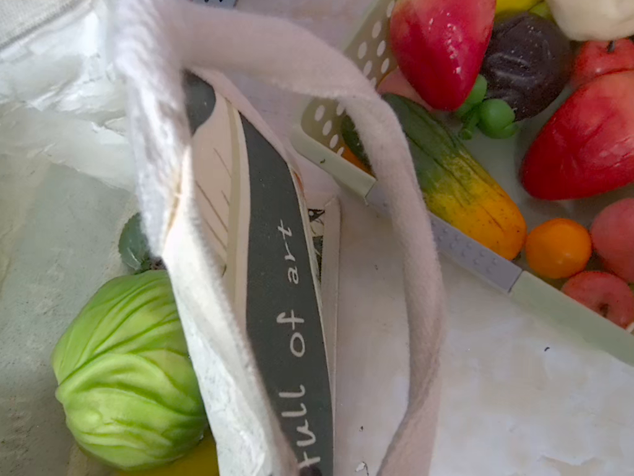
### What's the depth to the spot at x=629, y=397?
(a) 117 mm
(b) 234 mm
(b) 234 mm

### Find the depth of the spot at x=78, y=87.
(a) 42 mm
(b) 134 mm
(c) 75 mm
(b) 134 mm

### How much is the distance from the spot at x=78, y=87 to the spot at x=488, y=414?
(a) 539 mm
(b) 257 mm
(b) 257 mm

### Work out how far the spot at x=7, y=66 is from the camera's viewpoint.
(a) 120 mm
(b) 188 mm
(a) 120 mm

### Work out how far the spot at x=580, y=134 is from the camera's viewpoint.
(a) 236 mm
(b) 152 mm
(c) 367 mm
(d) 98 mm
(a) 236 mm

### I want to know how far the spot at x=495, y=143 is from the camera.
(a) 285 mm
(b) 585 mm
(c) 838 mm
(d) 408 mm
(a) 285 mm

